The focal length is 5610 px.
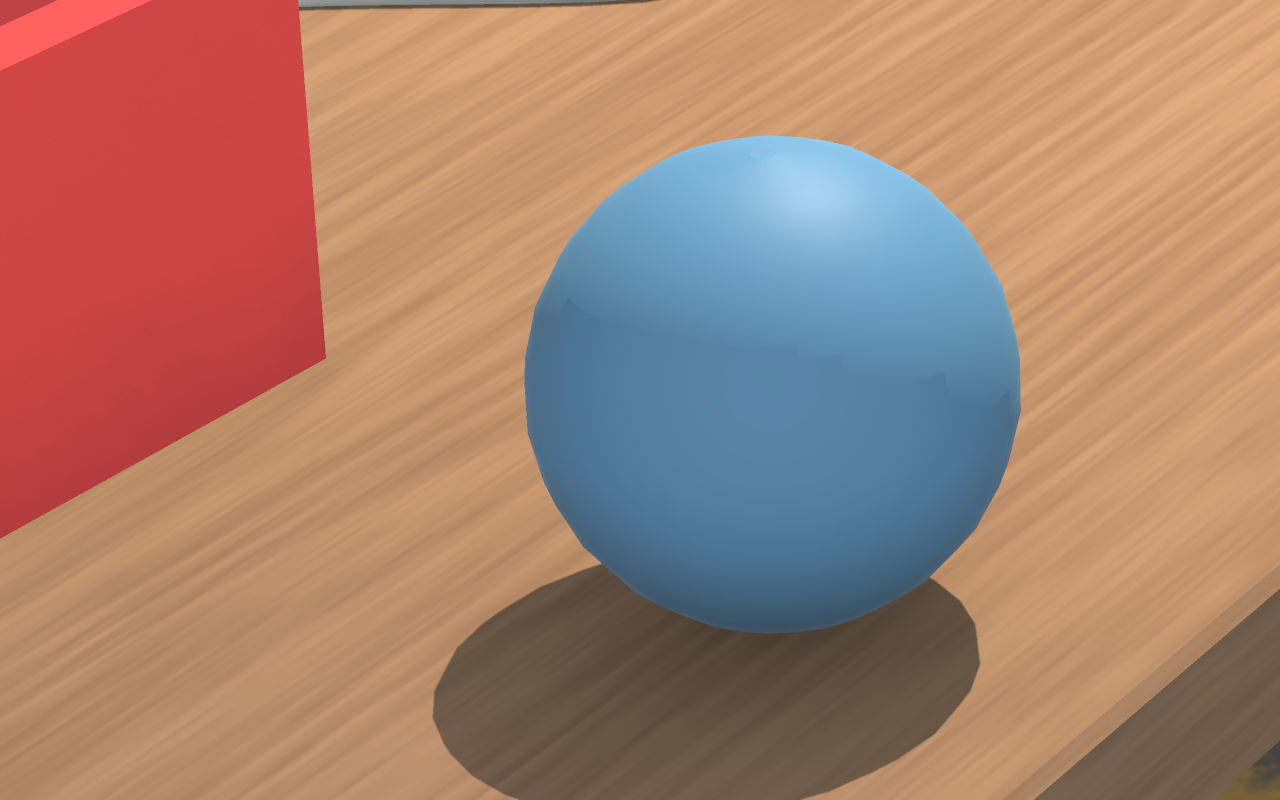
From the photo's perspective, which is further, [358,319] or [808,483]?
[358,319]

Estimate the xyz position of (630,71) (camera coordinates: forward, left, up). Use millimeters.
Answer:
(1045, 2, 61)

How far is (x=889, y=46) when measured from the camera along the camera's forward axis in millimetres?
1050

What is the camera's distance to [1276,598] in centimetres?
84.5

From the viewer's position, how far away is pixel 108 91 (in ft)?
2.868

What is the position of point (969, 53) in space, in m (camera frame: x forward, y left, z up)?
(1.045, -0.061, 0.065)

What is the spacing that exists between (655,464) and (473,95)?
0.822ft

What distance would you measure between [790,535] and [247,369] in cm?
14.8

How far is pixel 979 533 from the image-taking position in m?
0.862

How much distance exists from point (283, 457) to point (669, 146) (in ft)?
0.456

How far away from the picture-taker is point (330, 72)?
3.450 ft

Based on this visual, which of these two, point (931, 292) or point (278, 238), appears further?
point (278, 238)

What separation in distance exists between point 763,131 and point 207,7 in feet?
0.512

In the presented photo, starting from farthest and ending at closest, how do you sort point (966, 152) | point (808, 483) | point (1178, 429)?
point (966, 152), point (1178, 429), point (808, 483)

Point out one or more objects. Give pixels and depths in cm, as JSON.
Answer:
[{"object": "ball", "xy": [772, 384], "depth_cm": 79.1}]

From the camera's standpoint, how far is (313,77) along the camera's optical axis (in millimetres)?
1050

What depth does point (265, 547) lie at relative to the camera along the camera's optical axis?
2.854 ft

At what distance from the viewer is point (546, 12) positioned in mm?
1075
